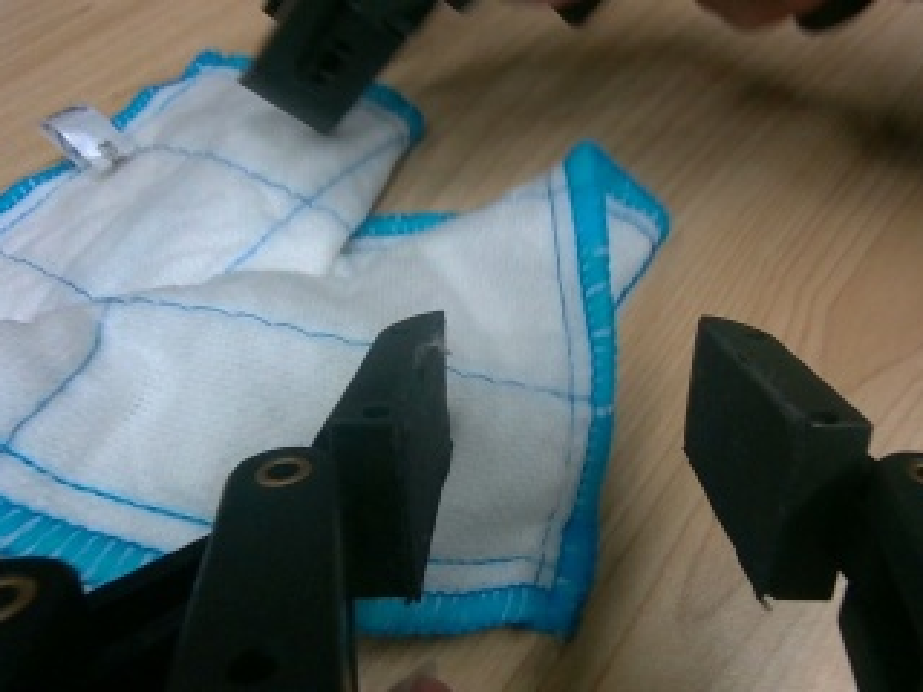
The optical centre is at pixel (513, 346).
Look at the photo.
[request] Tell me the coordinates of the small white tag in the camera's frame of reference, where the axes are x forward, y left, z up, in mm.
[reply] (174, 118, 56)
